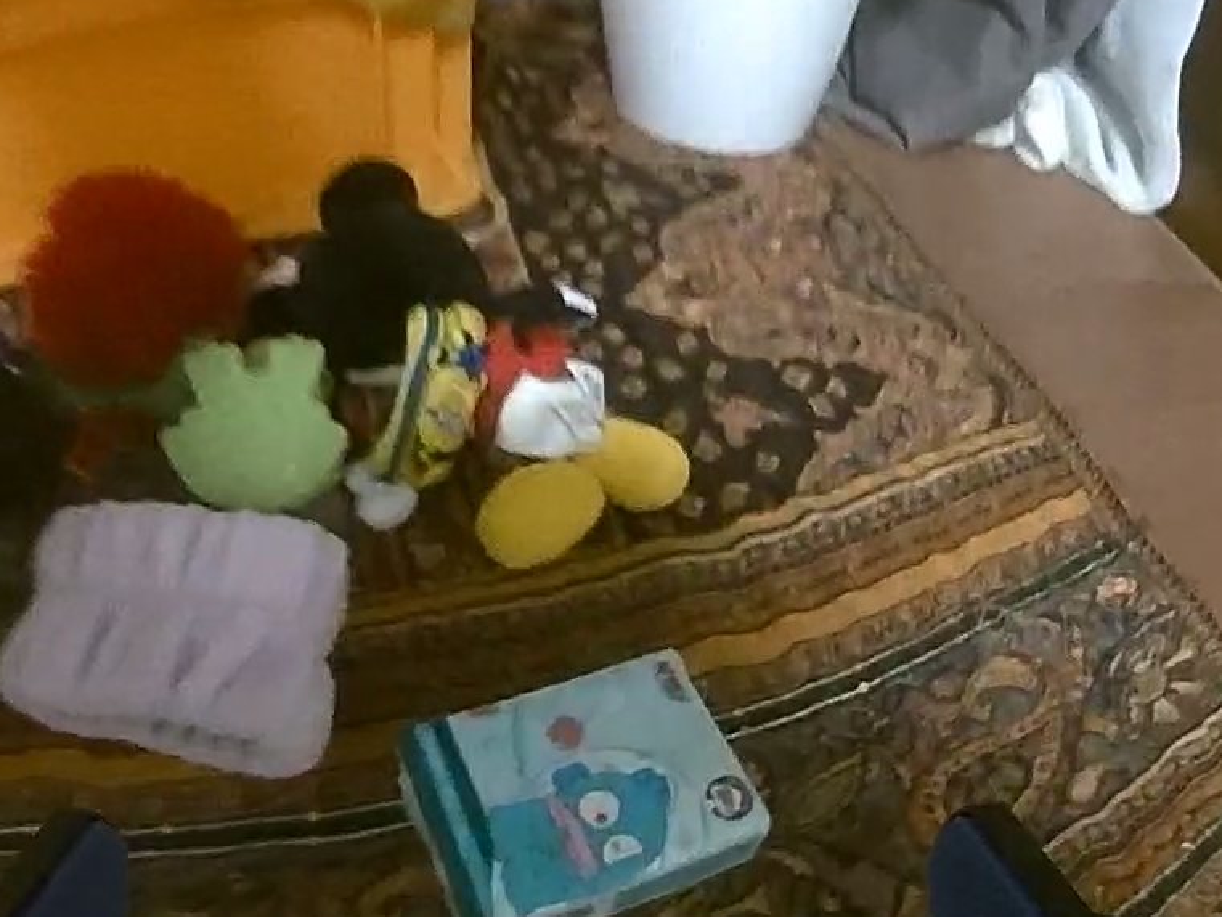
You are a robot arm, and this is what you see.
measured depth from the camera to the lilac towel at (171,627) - 222 millimeters
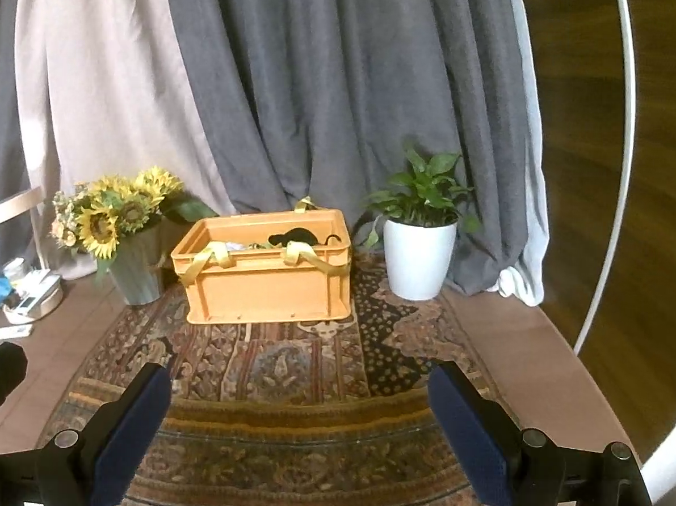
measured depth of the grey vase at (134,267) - 646 millimeters
